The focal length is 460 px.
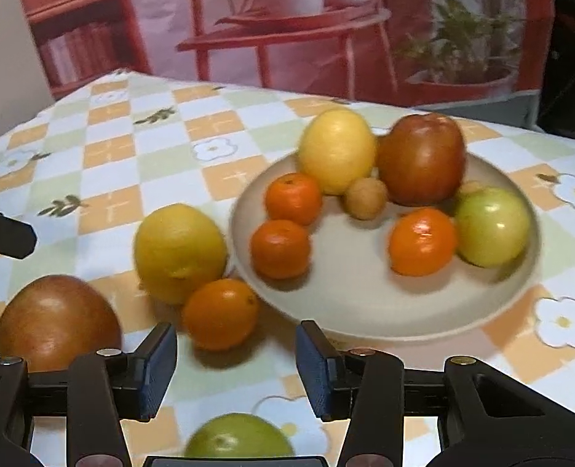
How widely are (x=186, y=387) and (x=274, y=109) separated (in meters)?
0.328

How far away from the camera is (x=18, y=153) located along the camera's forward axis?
1.522 feet

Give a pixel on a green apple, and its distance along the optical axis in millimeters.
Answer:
[240, 435], 156 millimeters

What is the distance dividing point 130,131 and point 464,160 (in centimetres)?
34.3

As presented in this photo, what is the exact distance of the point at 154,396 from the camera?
0.104 m

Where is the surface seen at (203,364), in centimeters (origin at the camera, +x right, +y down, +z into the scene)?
(-4.4, 7.0, 23.6)

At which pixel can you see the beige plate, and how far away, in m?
(380, 317), 0.244 m

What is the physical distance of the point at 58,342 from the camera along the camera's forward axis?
19.5 cm

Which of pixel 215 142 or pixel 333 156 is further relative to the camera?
pixel 215 142

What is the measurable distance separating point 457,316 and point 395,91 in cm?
90.2

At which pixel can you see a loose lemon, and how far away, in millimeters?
[180,253], 238 millimeters

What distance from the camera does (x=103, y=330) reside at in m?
0.215

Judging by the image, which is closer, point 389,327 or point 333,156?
point 389,327

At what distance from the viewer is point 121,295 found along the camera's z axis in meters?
0.279

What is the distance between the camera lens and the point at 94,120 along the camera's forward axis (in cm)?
50.7

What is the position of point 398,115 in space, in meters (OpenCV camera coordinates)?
(0.113, -0.117, 0.443)

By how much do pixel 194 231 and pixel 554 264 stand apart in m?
0.226

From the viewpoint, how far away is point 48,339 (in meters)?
0.193

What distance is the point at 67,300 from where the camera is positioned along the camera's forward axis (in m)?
0.206

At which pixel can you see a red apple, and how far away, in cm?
(58, 323), 19.8 cm

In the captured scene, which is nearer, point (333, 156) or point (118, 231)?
point (333, 156)
